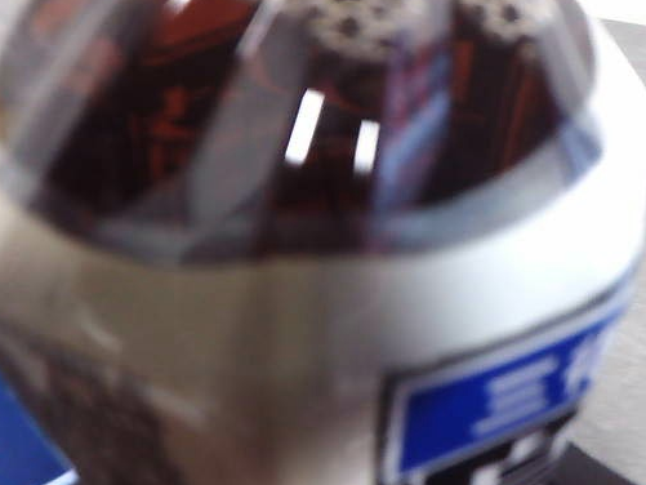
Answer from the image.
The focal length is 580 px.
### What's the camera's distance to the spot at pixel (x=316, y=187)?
6.0 in

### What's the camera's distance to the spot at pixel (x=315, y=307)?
4.8 in

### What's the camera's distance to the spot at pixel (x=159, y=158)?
5.6 in

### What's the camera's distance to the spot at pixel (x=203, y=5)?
5.9 in

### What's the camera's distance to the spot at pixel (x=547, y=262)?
8.8 in

